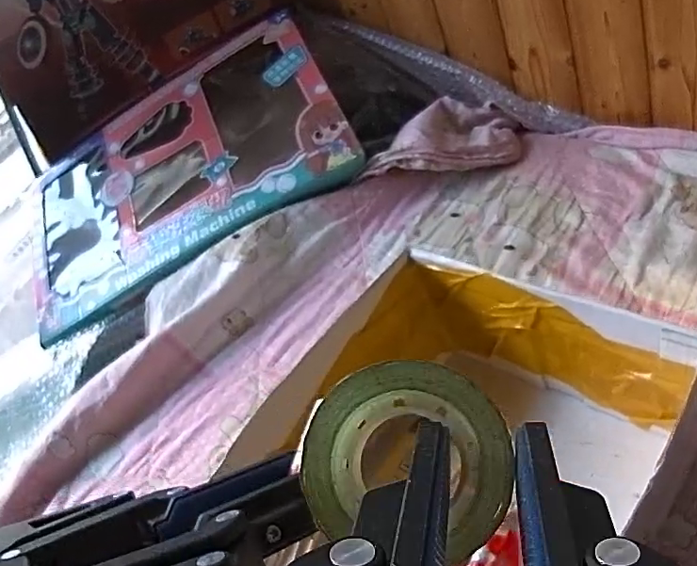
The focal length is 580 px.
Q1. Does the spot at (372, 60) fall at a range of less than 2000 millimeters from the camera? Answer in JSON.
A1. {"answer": true}

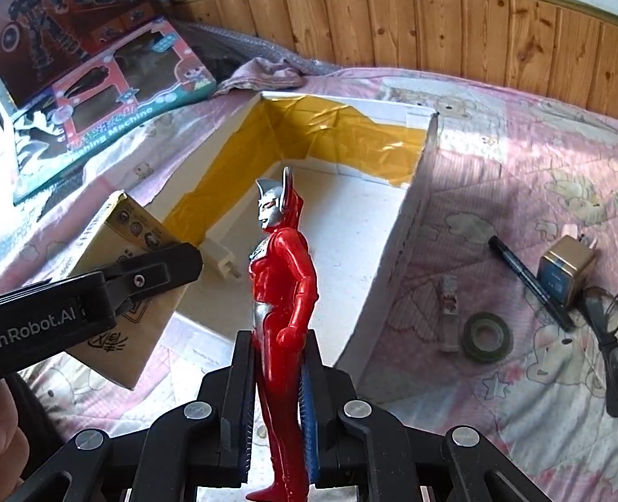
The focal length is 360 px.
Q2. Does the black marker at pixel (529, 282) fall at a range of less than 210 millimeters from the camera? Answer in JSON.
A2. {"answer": false}

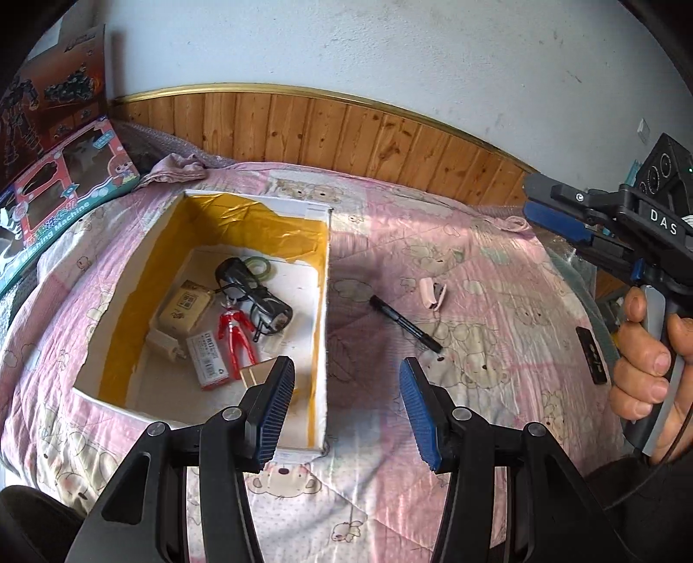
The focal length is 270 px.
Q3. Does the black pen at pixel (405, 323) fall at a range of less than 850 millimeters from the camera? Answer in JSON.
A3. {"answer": true}

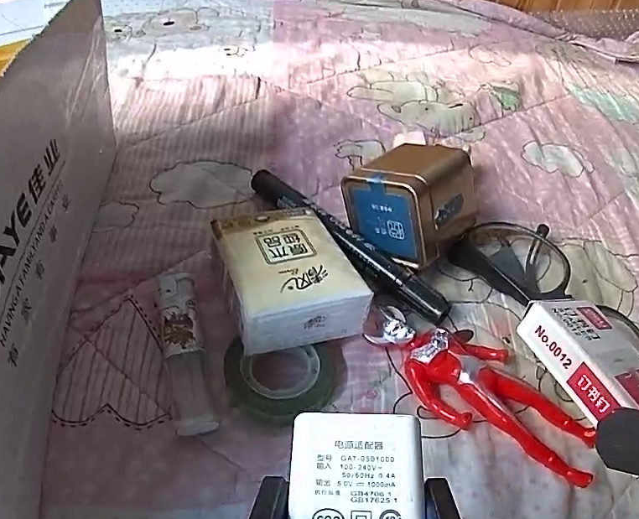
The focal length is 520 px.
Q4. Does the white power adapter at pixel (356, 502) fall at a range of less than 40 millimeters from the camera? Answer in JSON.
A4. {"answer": false}

